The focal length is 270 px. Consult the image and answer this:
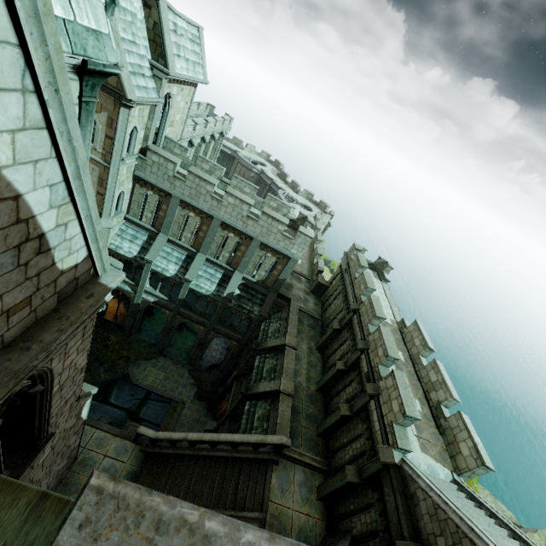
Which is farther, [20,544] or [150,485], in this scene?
[150,485]

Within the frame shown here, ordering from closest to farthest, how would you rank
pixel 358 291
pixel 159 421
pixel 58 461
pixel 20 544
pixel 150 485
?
pixel 20 544 → pixel 58 461 → pixel 150 485 → pixel 358 291 → pixel 159 421

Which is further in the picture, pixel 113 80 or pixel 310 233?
pixel 310 233

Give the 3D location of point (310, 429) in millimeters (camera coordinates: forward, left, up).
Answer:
(15188, -2112, -8709)

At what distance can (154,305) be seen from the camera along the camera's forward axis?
23.3 m

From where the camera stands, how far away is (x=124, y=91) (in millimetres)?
13531

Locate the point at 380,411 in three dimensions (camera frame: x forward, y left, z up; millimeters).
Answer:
(11969, -4694, -6078)

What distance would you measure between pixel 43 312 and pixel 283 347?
16.0 meters

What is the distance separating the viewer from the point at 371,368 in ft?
45.8

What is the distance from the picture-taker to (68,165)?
3.14 meters

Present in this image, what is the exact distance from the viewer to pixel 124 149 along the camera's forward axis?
647 inches

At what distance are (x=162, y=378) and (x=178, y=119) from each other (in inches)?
851

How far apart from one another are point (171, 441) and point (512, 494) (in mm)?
71392

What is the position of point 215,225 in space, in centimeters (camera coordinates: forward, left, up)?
(1994, 421, 346)

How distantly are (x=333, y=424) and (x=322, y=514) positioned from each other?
12.1ft

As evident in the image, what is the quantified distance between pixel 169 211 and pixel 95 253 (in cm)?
1623

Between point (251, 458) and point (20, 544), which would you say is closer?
point (20, 544)

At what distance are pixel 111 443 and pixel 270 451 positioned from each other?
8.19m

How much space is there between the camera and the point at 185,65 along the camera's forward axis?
57.8 ft

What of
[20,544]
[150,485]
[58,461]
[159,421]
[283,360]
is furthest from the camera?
[159,421]

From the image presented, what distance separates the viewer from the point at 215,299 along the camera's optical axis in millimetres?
21859

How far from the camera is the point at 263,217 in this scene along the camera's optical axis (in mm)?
19219

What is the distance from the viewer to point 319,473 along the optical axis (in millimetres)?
13734
